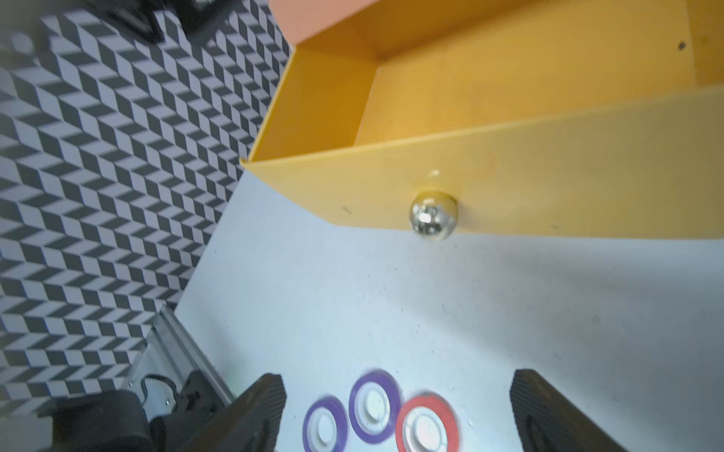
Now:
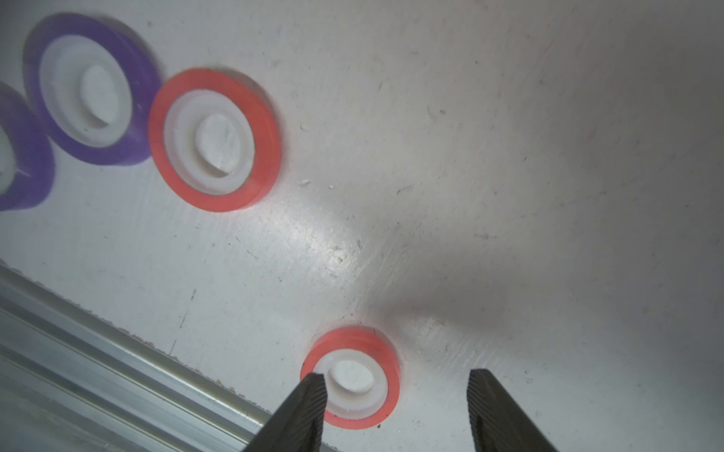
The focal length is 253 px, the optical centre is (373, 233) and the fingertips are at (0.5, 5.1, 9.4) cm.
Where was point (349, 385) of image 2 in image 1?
out of view
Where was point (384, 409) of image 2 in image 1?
out of view
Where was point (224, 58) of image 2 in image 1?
[429, 387]
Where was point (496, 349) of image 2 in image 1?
out of view
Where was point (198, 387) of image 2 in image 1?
out of view
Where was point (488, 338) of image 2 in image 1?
out of view
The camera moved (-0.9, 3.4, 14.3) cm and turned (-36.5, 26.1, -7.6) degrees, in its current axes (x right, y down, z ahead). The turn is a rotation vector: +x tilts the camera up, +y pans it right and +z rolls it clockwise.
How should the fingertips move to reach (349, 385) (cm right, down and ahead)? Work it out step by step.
Same point in image 1: out of view, so can't triangulate
Depth ≈ 13.5 cm
Right of the camera ≈ -1.3 cm
Down from the camera ≈ 7.6 cm
Offset = (right, down, depth) - fingertips = (-1.3, 7.6, 13.5) - (0.5, 5.1, 9.4) = (-1.8, 2.5, 4.1) cm
Between the fingers? no
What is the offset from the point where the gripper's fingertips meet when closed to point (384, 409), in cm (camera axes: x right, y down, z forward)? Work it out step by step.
Same point in image 1: out of view, so can't triangulate
Depth ≈ 13.0 cm
Right of the camera ≈ 0.5 cm
Down from the camera ≈ 8.4 cm
Offset = (right, down, depth) - fingertips = (0.5, 8.4, 13.0) - (0.5, 5.1, 9.4) = (0.0, 3.3, 3.6) cm
Between the fingers? no
